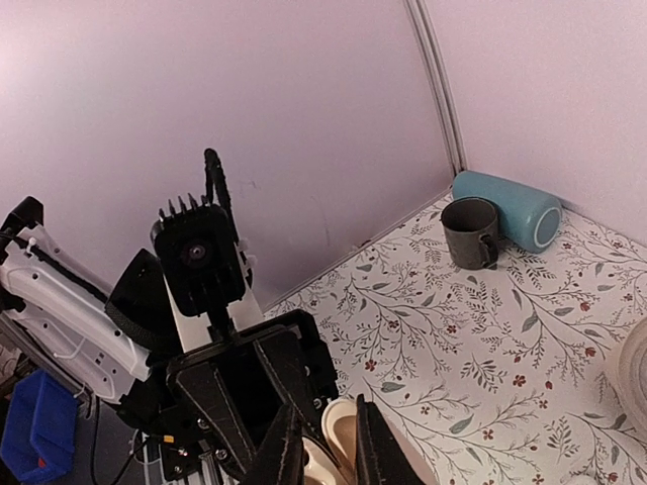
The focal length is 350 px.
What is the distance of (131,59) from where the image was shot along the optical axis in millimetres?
436

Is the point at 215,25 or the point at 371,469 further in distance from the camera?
the point at 215,25

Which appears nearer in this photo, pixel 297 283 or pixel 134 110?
pixel 134 110

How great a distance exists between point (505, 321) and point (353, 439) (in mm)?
439

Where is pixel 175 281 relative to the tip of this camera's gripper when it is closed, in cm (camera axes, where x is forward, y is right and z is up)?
(5.2, -6.9, 3.4)

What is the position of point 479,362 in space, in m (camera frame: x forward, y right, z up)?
(0.401, 0.203, -0.159)

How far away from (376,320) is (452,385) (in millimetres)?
167

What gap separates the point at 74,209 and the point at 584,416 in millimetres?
804

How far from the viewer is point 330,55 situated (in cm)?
56.5

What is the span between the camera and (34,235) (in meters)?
0.247

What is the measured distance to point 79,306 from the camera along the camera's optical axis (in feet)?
0.807

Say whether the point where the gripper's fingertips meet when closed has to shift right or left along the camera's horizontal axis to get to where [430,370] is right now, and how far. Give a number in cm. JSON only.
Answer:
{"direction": "right", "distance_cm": 14.0}

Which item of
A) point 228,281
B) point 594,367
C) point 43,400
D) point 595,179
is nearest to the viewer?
point 228,281

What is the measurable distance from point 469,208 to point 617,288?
0.896 ft

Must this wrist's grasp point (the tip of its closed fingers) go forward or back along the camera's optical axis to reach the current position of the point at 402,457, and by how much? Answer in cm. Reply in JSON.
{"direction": "back", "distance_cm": 3.0}

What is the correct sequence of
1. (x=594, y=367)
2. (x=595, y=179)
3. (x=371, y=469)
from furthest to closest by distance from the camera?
(x=595, y=179)
(x=594, y=367)
(x=371, y=469)

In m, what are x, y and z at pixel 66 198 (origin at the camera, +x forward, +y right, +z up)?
(0.476, -0.444, 0.072)

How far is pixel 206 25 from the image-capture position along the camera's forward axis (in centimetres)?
46.1

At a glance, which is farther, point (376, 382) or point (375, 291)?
point (375, 291)

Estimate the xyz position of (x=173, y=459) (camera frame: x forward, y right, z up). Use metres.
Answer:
(0.428, -0.236, -0.342)

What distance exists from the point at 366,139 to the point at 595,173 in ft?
1.434

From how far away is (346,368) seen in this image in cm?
48.0

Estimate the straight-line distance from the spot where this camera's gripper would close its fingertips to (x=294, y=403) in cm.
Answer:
4.0

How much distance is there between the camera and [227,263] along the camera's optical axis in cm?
15.4

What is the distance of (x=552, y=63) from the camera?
40.0 centimetres

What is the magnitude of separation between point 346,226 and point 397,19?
1.470 feet

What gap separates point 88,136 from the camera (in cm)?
45.5
